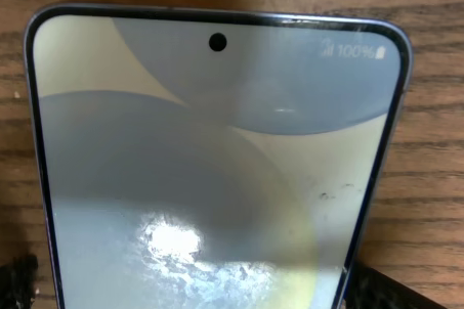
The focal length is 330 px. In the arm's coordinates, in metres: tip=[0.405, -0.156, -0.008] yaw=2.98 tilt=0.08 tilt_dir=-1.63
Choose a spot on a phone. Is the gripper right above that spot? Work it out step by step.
Phone: at (214, 115)
Going straight down, the gripper lands at: (188, 281)
Error right in the picture: about 0.006 m
Error up in the picture: about 0.051 m
Picture right, in the arm's axes = (cos(yaw), sin(yaw)) = (cos(2.98), sin(2.98)) = (-0.987, 0.161)
Picture up, in the arm's axes = (-sin(yaw), cos(yaw)) = (-0.161, -0.987)
Move = error right * picture right + error up * picture up = 0.006 * (-0.987, 0.161) + 0.051 * (-0.161, -0.987) = (-0.014, -0.049) m
New position = tip + move = (0.405, -0.156) + (-0.014, -0.049) = (0.391, -0.205) m
Length of the move = sqrt((-0.014)^2 + (-0.049)^2) = 0.051 m
Lined up (within 0.02 m)? 0.051 >= 0.02, so no
